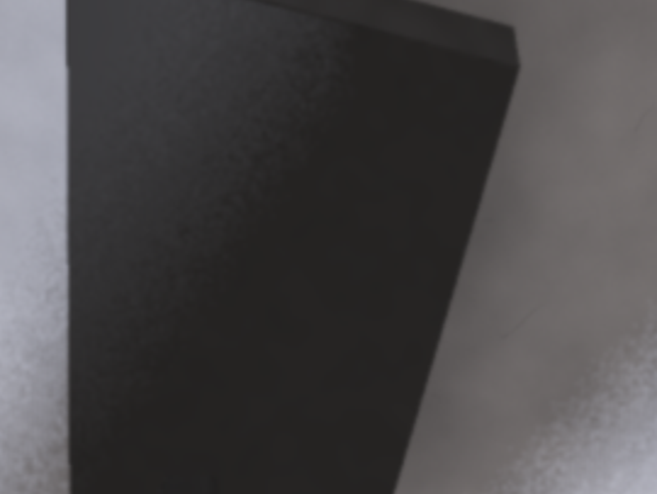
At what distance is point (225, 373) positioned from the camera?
0.261 meters

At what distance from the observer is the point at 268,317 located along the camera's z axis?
249mm

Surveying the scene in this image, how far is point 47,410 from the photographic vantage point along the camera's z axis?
0.328m

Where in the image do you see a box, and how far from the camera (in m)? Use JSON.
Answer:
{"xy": [261, 229], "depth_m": 0.236}

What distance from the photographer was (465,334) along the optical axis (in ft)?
0.943

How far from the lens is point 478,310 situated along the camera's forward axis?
282 millimetres

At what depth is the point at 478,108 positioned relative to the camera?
0.694ft
